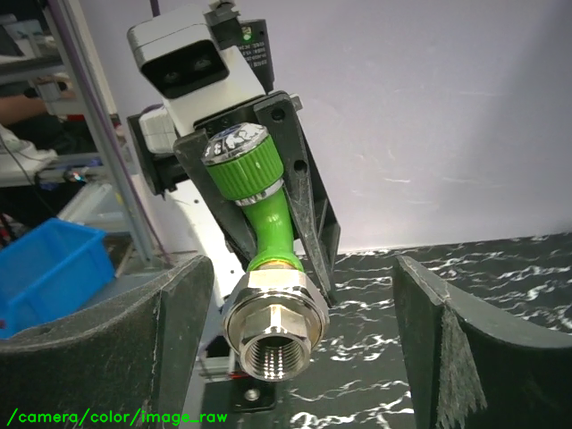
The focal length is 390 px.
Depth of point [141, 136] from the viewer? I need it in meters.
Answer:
~0.558 m
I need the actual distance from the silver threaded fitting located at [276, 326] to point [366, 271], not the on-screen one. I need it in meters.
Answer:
~0.693 m
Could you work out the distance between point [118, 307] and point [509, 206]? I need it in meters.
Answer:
~0.940 m
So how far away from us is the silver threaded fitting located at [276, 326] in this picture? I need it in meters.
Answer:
~0.134 m
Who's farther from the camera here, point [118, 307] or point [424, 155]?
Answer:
point [424, 155]
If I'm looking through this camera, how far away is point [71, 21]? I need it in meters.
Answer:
~0.638 m
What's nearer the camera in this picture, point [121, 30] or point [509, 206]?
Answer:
point [121, 30]
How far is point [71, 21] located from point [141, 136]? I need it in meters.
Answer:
~0.251 m
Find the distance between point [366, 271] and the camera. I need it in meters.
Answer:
~0.801 m
